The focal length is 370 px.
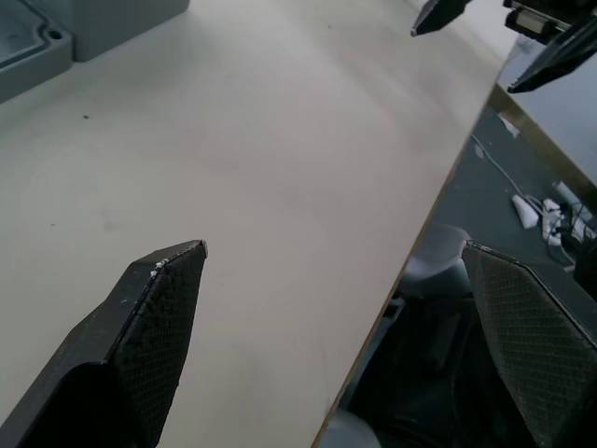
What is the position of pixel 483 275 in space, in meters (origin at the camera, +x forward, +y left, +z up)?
(0.091, -0.046, -0.013)

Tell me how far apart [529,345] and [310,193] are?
13.0 centimetres

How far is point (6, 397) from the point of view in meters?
0.108

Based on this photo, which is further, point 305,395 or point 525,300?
point 305,395

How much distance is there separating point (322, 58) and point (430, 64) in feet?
0.406

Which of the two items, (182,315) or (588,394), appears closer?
(588,394)

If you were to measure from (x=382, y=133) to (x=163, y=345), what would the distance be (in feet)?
0.692

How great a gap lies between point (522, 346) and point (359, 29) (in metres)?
0.290

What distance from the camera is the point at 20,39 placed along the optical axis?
0.481 feet

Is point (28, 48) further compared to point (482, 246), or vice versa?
point (28, 48)

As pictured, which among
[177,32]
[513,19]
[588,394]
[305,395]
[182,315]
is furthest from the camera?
[513,19]

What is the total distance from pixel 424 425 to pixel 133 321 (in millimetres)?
306

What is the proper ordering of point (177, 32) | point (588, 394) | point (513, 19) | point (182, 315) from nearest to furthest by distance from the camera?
point (588, 394), point (182, 315), point (177, 32), point (513, 19)

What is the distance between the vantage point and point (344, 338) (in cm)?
15.8

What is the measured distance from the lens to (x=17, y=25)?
14.9 centimetres

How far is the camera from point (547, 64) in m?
0.207

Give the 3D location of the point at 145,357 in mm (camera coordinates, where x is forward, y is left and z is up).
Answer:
(64, 27, -24)

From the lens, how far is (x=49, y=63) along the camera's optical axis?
5.84 inches

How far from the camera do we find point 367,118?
0.246 metres

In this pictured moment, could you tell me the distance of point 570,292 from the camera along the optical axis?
68 millimetres

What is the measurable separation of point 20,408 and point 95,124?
0.132 meters

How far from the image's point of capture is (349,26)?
0.293m

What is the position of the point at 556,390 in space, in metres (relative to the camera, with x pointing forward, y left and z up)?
(0.064, -0.046, -0.030)
